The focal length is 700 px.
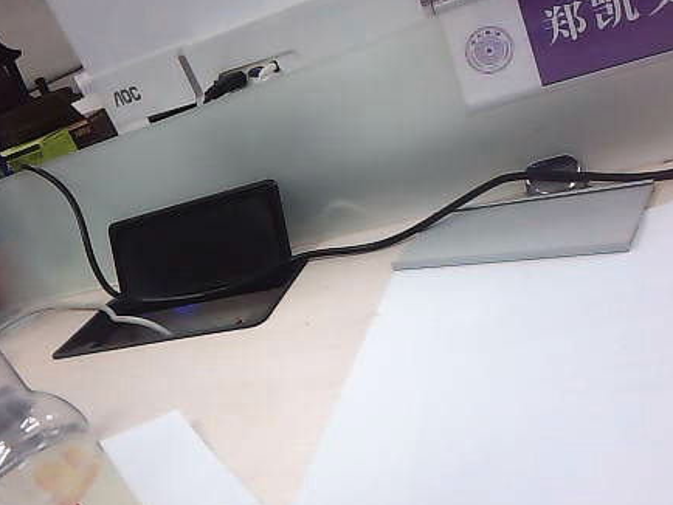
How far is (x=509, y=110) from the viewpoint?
1.897 feet

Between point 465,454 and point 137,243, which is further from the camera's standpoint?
point 137,243

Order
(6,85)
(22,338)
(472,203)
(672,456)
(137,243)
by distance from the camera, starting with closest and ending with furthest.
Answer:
(672,456) → (472,203) → (137,243) → (22,338) → (6,85)

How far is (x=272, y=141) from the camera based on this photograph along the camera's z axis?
666 millimetres

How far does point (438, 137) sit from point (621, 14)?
0.541ft

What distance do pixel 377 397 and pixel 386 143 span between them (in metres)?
0.271

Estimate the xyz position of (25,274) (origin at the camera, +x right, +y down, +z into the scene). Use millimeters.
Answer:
(-394, 29, 878)

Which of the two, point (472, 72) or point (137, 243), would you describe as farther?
point (137, 243)

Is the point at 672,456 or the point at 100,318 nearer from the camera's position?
the point at 672,456

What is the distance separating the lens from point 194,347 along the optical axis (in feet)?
1.960

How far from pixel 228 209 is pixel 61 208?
0.231m

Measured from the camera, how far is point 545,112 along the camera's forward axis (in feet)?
1.869

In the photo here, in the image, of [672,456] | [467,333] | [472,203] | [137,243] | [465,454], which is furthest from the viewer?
[137,243]

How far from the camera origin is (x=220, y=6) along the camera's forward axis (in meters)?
0.789

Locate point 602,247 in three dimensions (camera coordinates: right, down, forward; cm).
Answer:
(17.5, -0.4, 47.7)

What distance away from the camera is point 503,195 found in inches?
23.99

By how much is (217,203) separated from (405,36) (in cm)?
24.9

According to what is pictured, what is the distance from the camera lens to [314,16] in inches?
28.86

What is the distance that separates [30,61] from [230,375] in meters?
4.353

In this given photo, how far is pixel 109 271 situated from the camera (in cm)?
81.0

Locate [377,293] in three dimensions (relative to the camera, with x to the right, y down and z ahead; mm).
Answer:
(32, 32, 553)

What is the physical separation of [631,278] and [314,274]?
0.915ft

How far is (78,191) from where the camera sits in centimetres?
77.2
